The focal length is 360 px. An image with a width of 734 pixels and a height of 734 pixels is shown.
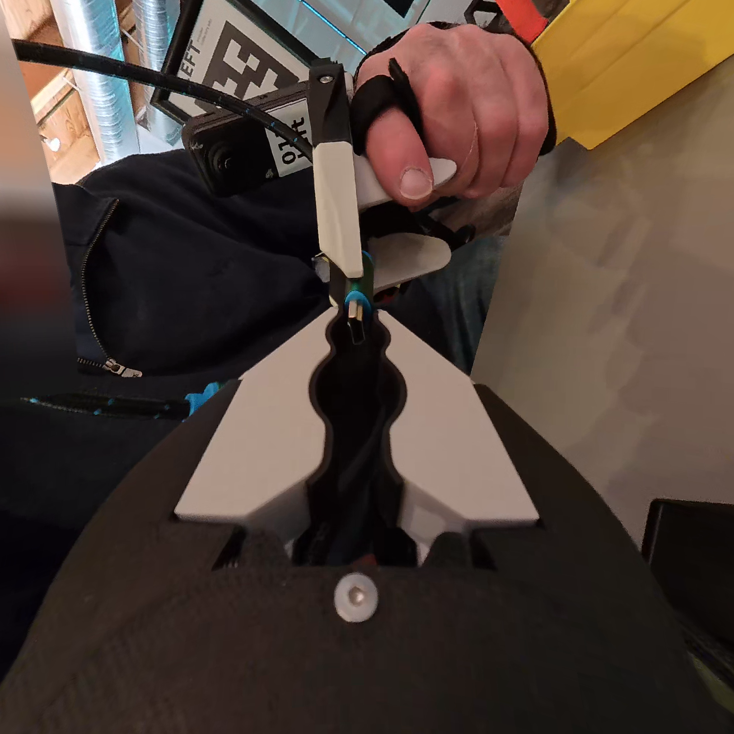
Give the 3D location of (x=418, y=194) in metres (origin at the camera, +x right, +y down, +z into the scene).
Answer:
(0.020, -0.069, 0.141)

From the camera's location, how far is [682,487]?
0.511ft

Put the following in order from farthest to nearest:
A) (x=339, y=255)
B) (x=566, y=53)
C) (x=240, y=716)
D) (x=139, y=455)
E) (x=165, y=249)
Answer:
(x=165, y=249)
(x=139, y=455)
(x=566, y=53)
(x=339, y=255)
(x=240, y=716)

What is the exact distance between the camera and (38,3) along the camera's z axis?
8.546 ft

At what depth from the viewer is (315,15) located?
4.413m

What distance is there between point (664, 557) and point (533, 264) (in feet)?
0.784

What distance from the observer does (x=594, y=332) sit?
225mm

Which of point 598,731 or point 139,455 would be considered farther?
point 139,455

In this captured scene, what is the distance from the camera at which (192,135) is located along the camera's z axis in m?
0.196

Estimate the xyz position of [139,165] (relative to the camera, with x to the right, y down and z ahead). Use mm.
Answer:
(-246, -218, 374)

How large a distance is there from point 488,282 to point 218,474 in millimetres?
372

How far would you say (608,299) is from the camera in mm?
227

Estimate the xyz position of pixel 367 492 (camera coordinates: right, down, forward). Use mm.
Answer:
(-1, 111, 332)

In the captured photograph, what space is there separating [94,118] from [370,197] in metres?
4.726

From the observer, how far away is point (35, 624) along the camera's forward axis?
5.1 cm

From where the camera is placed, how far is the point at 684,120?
237 mm

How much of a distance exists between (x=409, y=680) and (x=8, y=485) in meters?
0.366

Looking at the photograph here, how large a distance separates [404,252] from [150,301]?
0.876ft

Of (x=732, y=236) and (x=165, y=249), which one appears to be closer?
(x=732, y=236)

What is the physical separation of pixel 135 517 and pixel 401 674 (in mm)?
49

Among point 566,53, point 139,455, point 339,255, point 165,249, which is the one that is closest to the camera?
point 339,255

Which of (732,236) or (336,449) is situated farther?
(336,449)

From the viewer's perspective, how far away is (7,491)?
27.3cm
